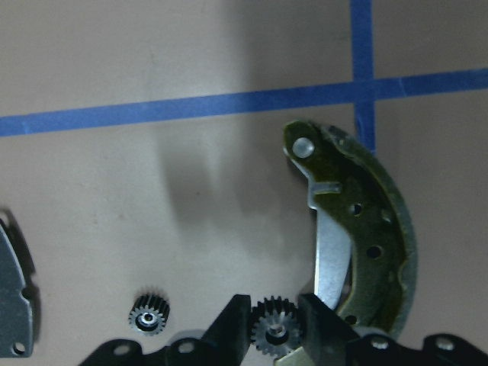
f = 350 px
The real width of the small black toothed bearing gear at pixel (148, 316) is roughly 2 cm.
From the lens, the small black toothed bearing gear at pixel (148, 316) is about 21 cm away.
